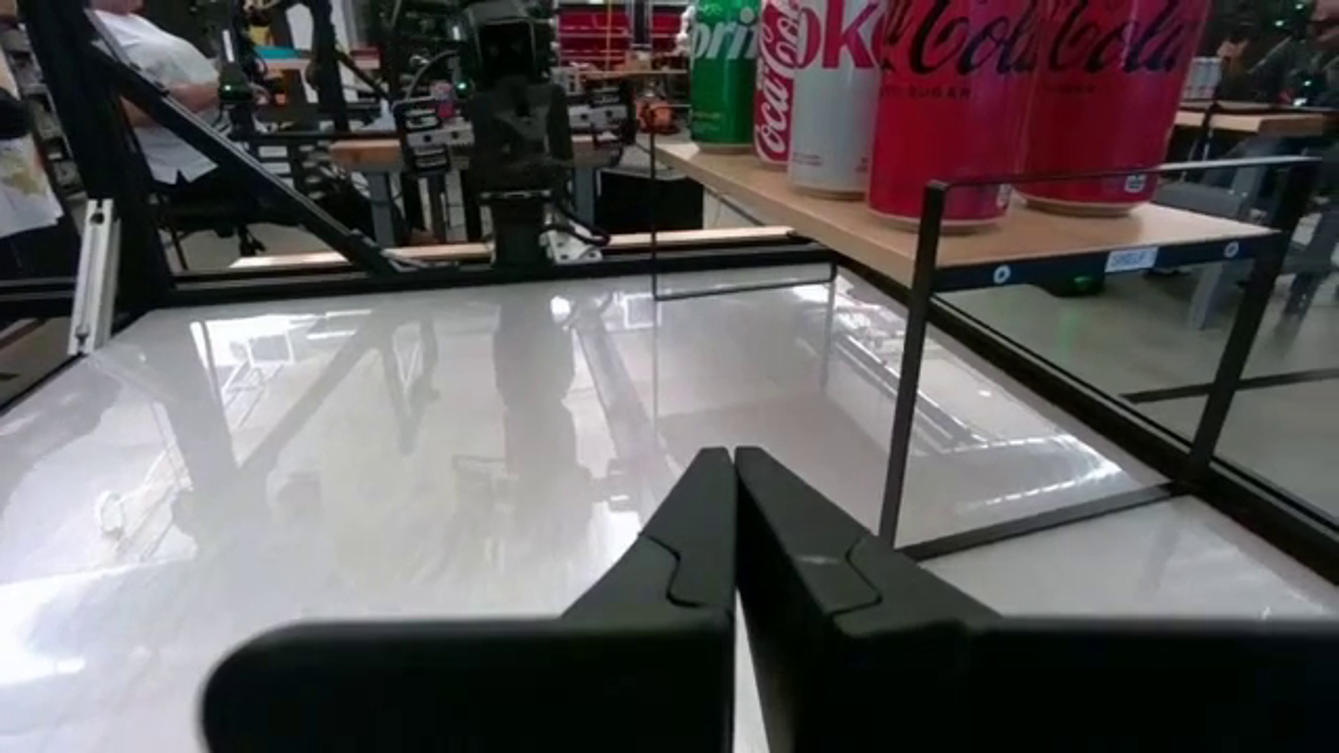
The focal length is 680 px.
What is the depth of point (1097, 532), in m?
0.35
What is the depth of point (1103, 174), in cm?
31.3
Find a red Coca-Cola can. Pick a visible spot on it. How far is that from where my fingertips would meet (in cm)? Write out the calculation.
Where the fingertips would meet: pixel (733, 495), depth ≈ 10.9 cm
Red Coca-Cola can: pixel (959, 53), depth ≈ 27.5 cm
Forward = object depth - fingertip depth = 27.5 - 10.9 = 16.6 cm
Right of the fingertips ≈ 10.9 cm
Down from the fingertips ≈ -15.2 cm
Distance = √(forward² + right² + down²) = √(16.6² + 10.9² + (-15.2)²) = 25.0 cm
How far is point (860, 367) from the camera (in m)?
0.54
